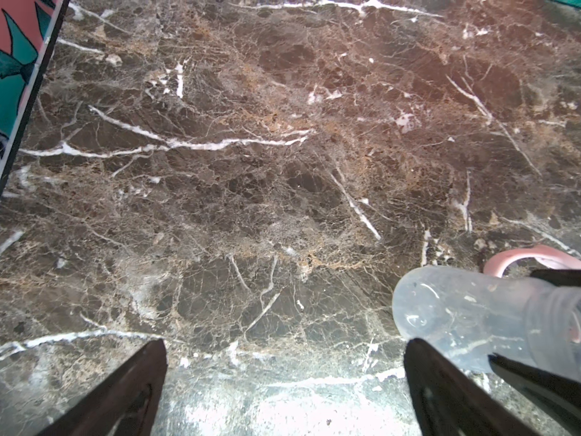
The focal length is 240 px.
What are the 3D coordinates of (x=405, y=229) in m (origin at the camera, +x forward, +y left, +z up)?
(0.277, -0.127, -0.012)

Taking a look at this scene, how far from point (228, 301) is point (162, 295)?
60 mm

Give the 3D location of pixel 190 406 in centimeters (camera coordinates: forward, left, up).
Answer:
(21.4, 8.8, -15.3)

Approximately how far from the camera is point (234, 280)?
0.24 m

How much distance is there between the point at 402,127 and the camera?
299 mm

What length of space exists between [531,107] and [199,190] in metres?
0.44

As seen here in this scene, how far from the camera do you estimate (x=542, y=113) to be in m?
0.34

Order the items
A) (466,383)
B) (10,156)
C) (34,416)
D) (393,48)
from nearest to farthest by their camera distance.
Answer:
(466,383)
(34,416)
(10,156)
(393,48)

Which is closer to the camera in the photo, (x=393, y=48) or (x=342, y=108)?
(x=342, y=108)

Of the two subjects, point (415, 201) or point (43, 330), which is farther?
point (415, 201)

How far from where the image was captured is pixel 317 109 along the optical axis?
0.28m

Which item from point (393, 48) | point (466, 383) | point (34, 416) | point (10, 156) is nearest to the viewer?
point (466, 383)

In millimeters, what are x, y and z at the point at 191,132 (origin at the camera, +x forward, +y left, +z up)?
(254, 105, 85)

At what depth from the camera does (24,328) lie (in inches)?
7.92

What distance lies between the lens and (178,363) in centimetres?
21.7

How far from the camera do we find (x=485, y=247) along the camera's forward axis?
29.0 centimetres

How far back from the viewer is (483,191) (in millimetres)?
303

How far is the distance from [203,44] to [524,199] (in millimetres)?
422

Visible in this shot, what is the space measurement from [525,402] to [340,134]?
12.88 inches

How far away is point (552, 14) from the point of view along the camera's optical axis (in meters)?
0.38

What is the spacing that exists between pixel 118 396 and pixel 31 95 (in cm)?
32.2

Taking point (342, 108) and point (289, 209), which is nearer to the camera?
point (289, 209)

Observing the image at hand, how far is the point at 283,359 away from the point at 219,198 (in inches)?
6.22
